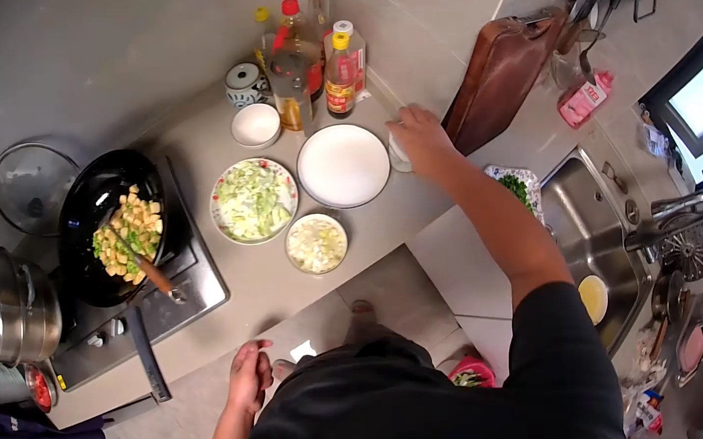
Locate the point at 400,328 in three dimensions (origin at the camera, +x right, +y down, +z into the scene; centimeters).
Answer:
(28.7, 64.6, 170.1)

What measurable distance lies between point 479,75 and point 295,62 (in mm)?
339

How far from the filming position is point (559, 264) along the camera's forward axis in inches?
12.56

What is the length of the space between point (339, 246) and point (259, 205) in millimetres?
183

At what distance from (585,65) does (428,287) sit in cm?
121.8

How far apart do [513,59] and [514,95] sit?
0.571ft

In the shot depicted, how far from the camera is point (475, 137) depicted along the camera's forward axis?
59.6 centimetres

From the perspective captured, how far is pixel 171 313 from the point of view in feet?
1.849

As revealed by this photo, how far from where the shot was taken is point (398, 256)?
1.518 meters

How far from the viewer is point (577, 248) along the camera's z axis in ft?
2.926

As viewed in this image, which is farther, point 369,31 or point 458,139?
point 369,31

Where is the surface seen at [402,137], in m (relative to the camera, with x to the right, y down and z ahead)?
(0.089, -0.143, 0.511)

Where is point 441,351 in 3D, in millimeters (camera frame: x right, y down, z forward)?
(503, 748, 1548)

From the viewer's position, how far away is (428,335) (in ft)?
5.257

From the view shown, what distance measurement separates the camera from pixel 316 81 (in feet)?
2.157

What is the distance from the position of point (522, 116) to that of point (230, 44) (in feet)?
8.725

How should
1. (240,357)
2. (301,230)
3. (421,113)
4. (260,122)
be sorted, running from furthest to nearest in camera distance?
(260,122) > (301,230) > (421,113) > (240,357)

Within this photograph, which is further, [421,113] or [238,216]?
[238,216]

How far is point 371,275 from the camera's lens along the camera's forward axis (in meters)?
1.629

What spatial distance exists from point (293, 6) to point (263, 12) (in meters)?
0.105

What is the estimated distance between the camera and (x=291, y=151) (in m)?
0.756

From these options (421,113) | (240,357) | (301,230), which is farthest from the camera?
(301,230)

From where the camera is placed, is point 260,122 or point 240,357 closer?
point 240,357
